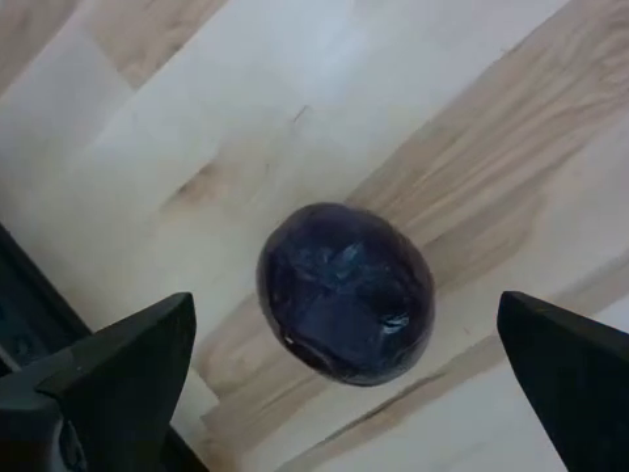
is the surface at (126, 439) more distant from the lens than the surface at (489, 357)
No.
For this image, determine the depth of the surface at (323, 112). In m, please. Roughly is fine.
Approximately 0.20 m.
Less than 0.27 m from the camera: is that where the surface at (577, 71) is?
Yes.
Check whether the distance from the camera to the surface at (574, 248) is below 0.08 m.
No.
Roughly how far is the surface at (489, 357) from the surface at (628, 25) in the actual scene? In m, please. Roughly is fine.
Approximately 0.16 m.
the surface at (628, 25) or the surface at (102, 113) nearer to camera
The surface at (628, 25).
